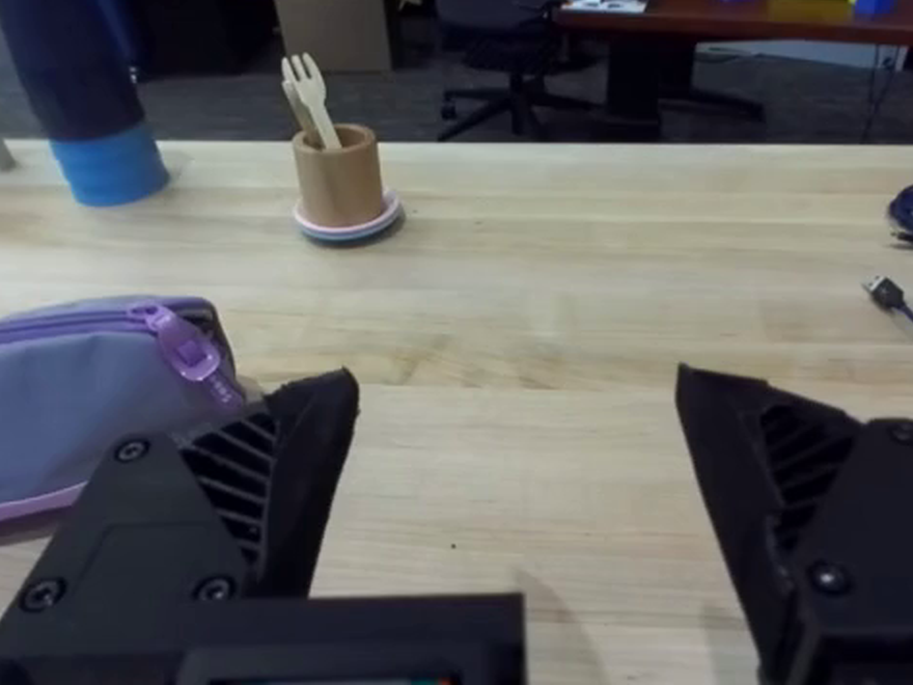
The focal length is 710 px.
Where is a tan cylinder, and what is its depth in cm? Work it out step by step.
Position in the image: (338, 172)
Opposite edges: (300, 181), (378, 171)
Apparent size = sqrt((378 - 300)^2 + (181 - 171)^2) = 79 px
Actual size: about 5.5 cm
Distance = focal length * actual size / apparent size = 710 * 5.5 / 79 = 49.4 cm
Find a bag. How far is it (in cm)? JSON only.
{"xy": [22, 392], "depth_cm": 30.2}
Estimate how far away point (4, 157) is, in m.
0.623
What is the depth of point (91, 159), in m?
0.547
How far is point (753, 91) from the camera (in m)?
2.952
